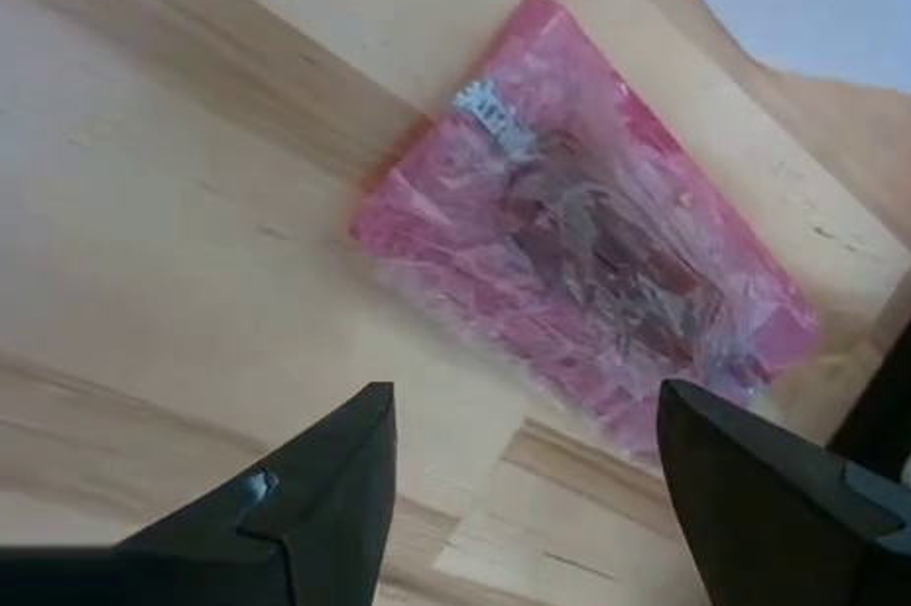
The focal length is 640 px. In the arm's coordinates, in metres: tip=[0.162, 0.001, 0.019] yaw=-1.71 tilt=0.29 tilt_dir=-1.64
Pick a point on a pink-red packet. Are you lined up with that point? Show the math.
Pink-red packet: at (587, 280)
Going straight down, the gripper lands at: (489, 341)
Error right in the picture ~ 0.023 m
Error up in the picture ~ 0.012 m
Picture right, in the arm's axes = (cos(yaw), sin(yaw)) = (cos(-1.71), sin(-1.71)) = (-0.139, -0.990)
Picture up, in the arm's axes = (-sin(yaw), cos(yaw)) = (0.990, -0.139)
Move = error right * picture right + error up * picture up = 0.023 * (-0.139, -0.990) + 0.012 * (0.990, -0.139) = (0.009, -0.024) m
Goal = tip + move = (0.162, 0.001) + (0.009, -0.024) = (0.171, -0.023) m
Length of the move = sqrt(0.009**2 + (-0.024)**2) = 0.026 m
Lined up (within 0.02 m)? 0.026 >= 0.02, so no
